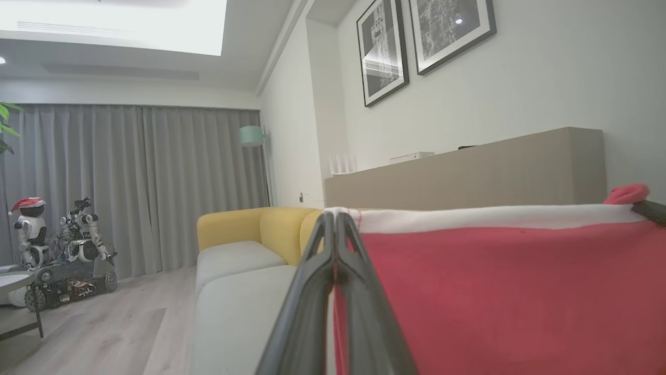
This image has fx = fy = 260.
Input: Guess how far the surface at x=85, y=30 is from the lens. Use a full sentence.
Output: The surface at x=85, y=30 has a depth from the camera of 85.0 in.
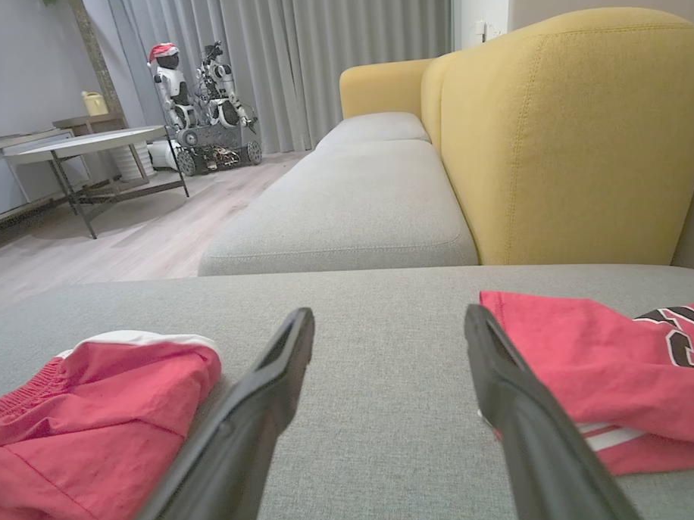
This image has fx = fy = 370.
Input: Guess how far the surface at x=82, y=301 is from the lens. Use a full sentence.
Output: The surface at x=82, y=301 has a depth from the camera of 22.1 in.
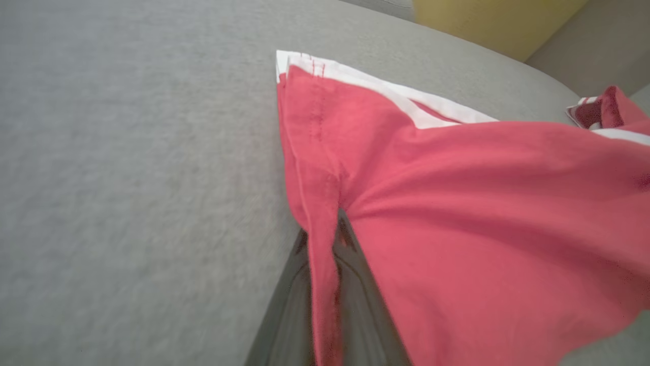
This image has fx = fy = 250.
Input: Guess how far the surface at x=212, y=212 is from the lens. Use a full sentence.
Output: The surface at x=212, y=212 has a depth from the camera of 3.5 in.
